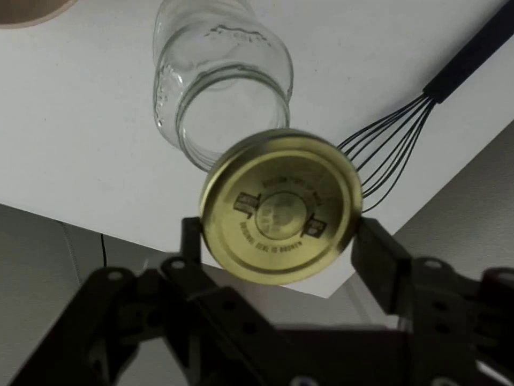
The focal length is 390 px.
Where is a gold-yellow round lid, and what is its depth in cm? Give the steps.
Location: (281, 197)
Edges: (255, 281), (304, 133)
Size in the image = √((304 - 255)² + (281 - 133)²) = 156 px
Real size ≈ 6.8 cm
Depth = focal length · real size / size in the image = 390 · 6.8 / 156 = 17.0 cm
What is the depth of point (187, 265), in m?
0.12
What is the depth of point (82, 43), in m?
0.33
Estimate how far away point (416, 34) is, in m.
0.35
